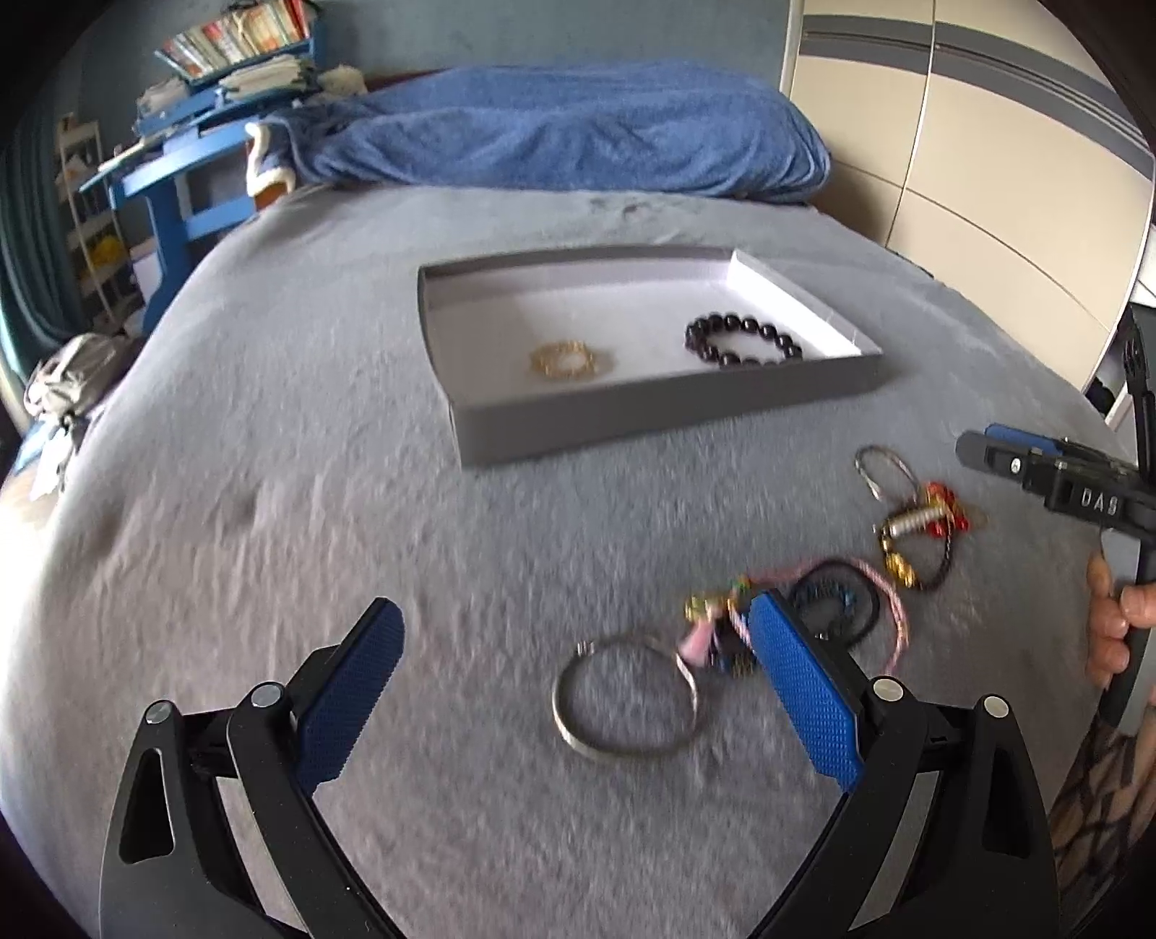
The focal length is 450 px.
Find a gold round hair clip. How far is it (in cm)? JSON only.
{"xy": [555, 360], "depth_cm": 25.8}
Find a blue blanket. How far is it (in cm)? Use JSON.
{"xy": [660, 125], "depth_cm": 79.2}
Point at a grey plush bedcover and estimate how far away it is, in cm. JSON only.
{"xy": [266, 477], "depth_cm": 18.6}
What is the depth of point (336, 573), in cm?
15.6
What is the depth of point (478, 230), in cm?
47.3
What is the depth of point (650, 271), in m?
0.36
